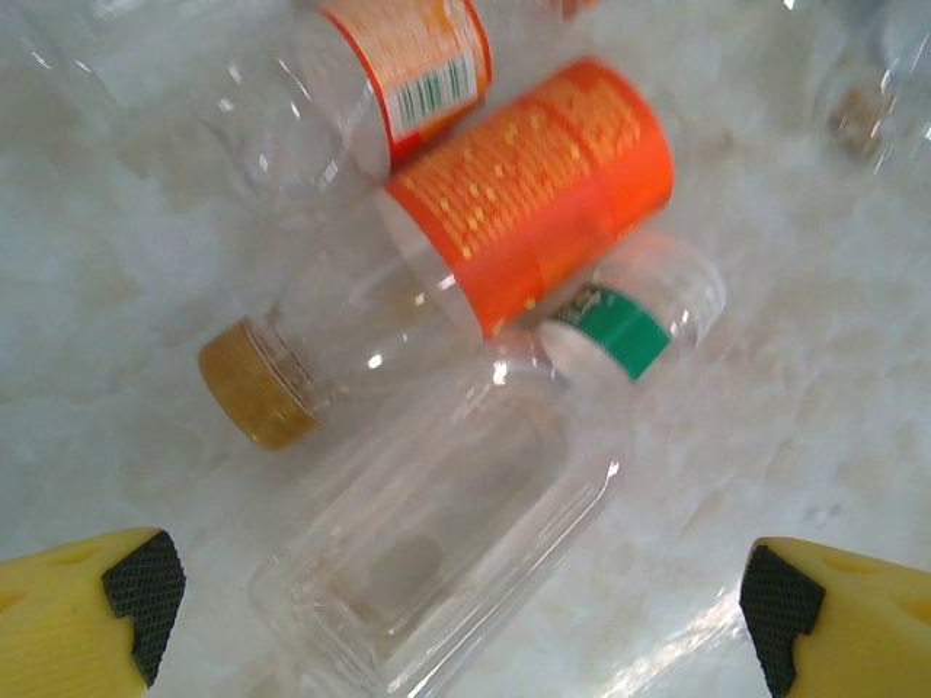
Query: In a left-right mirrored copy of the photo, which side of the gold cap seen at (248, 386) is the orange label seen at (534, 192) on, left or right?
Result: left
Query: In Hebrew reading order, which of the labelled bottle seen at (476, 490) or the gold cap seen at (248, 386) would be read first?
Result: the labelled bottle
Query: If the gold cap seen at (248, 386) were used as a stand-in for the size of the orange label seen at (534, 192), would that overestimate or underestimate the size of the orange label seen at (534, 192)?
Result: underestimate
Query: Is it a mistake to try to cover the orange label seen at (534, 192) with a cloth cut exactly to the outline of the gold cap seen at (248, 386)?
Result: yes
